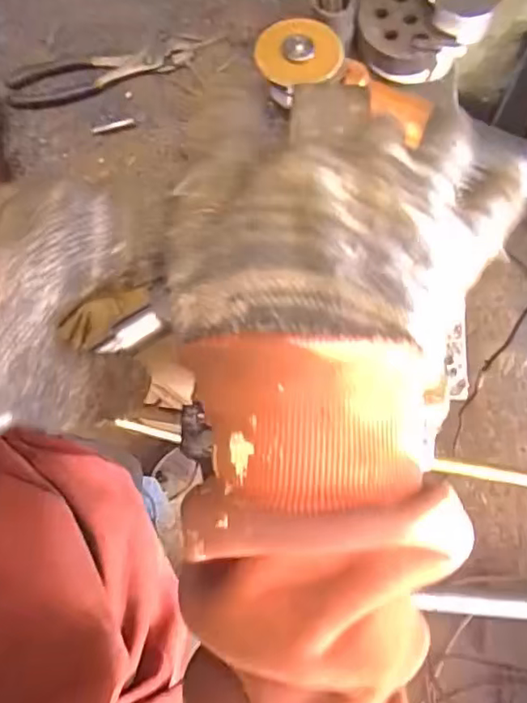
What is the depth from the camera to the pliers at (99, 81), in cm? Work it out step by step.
Opposite edges: (3, 94), (195, 55)
Actual span parallel to the image plane ≈ 21.7 cm
Span in the image = sqrt((195 - 3)^2 + (94 - 55)^2) = 196 px
Focal length ≈ 550 px
Depth = focal length * actual span / span in the image = 550 * 21.7 / 196 = 60.9 cm
